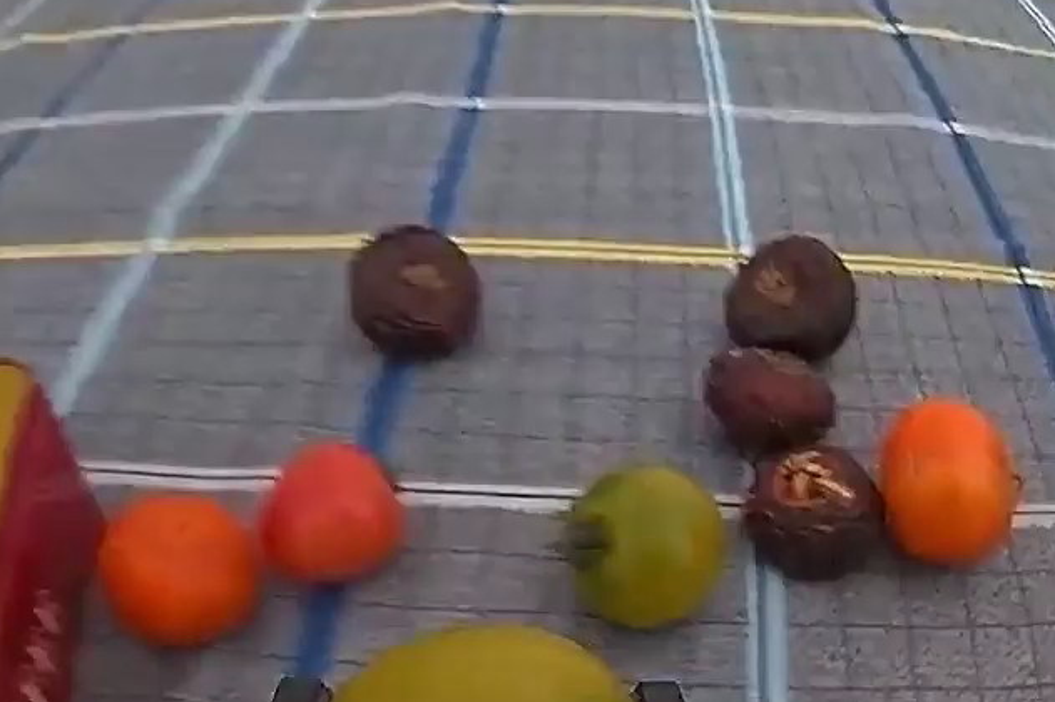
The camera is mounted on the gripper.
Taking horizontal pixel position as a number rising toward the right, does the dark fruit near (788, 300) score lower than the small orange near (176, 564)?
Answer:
No.
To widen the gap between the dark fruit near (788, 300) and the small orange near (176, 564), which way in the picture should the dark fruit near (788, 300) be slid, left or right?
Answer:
Right.
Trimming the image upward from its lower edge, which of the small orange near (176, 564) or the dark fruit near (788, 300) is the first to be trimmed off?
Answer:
The small orange.
